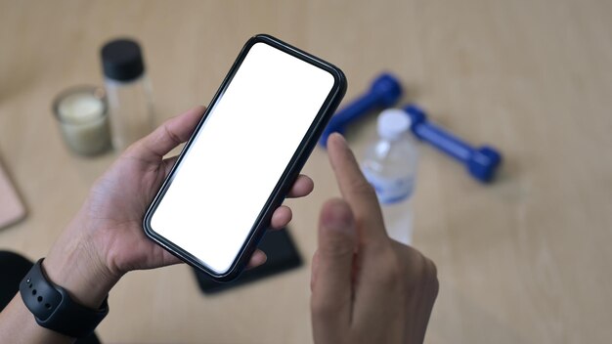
### Could you estimate how far the black phone case at (284, 179) is from the camera (inches)? Just the number.
23.7

### camera to the black smartwatch distance pls
Measure in inches. Just the number.
24.1

### What is the distance between the camera and the smartphone (inches)? Just the number.
24.3

